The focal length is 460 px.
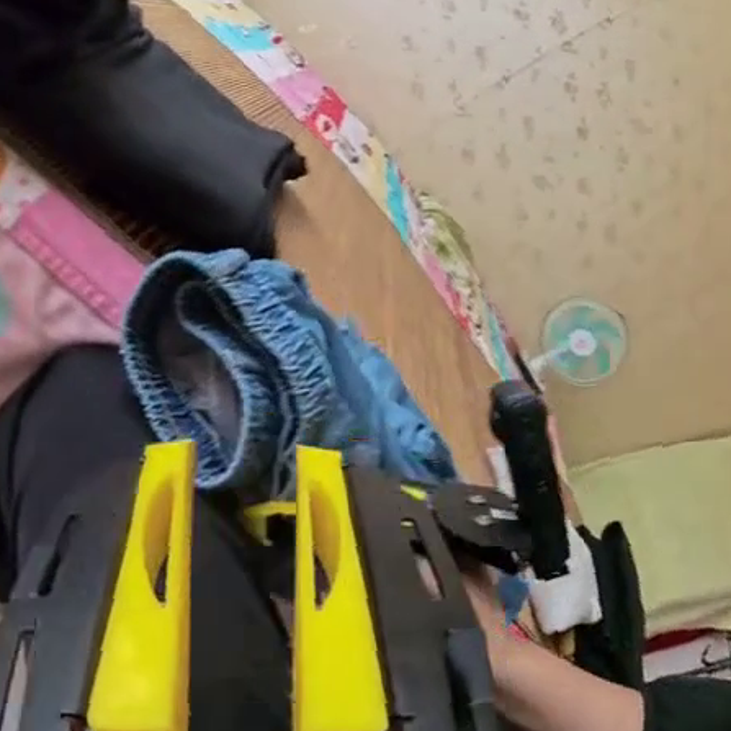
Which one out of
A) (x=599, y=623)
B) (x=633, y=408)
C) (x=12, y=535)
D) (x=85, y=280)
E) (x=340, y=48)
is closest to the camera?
(x=12, y=535)

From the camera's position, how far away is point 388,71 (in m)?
1.832

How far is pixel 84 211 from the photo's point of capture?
1.221ft

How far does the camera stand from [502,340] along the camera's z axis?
215.2 cm

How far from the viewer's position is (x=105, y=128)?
0.365 m

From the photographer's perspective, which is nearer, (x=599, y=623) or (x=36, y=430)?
(x=36, y=430)

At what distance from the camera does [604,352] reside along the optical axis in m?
2.097

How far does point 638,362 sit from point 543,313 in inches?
27.64

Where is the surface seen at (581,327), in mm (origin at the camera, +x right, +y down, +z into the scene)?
(1016, -204, 2121)

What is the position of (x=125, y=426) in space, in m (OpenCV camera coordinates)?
(-0.176, 0.041, 0.308)

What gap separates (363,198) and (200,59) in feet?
1.754

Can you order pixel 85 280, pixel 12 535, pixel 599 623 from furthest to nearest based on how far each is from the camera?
pixel 599 623
pixel 85 280
pixel 12 535

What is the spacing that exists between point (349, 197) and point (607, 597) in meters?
1.156

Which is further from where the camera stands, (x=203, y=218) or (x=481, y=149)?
(x=481, y=149)

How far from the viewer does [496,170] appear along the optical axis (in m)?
2.060

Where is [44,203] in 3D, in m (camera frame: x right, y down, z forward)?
(-0.273, -0.160, 0.340)

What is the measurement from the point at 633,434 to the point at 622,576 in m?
2.095

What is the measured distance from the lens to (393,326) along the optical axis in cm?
88.9

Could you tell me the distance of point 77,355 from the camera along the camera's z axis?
347 mm

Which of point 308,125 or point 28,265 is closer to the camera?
point 28,265

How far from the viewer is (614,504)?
2.725 meters

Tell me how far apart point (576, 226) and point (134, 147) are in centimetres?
222.9

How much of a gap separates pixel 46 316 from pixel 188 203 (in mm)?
173
